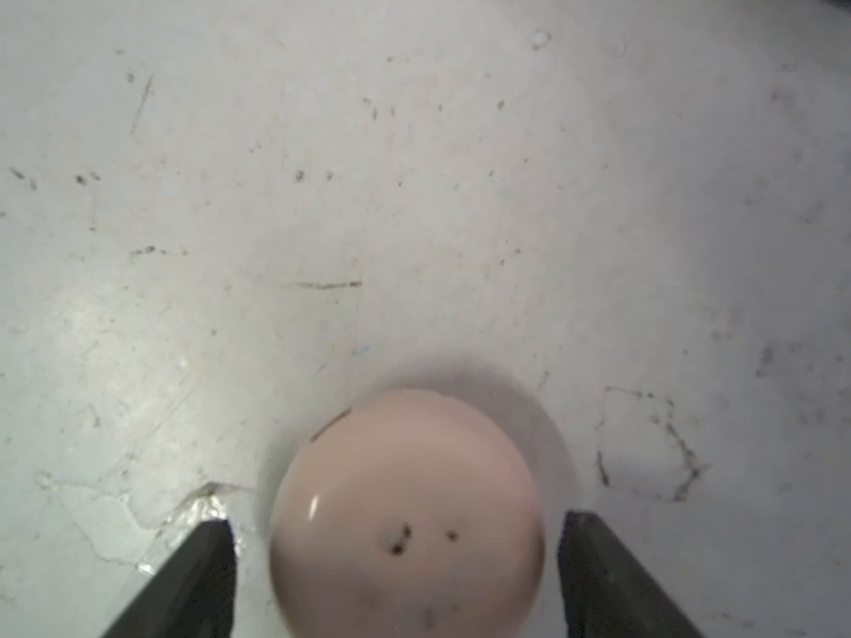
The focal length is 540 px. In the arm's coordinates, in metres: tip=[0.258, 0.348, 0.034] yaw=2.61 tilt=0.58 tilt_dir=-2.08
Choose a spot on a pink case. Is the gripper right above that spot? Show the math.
Pink case: at (406, 580)
Where the gripper would land: (394, 548)
Offset right in the picture: about 0.002 m
Offset up in the picture: about -0.003 m
Picture right, in the arm's axes = (cos(yaw), sin(yaw)) = (cos(2.61), sin(2.61)) = (-0.862, 0.507)
Picture up, in the arm's axes = (-sin(yaw), cos(yaw)) = (-0.507, -0.862)
Move = offset right * picture right + offset up * picture up = 0.002 * (-0.862, 0.507) + (-0.003) * (-0.507, -0.862) = (0.000, 0.004) m
Goal = tip + move = (0.258, 0.348) + (0.000, 0.004) = (0.258, 0.352) m
Length of the move = sqrt(0.000^2 + 0.004^2) = 0.004 m
Lined up (within 0.02 m)? 0.004 < 0.02, so yes
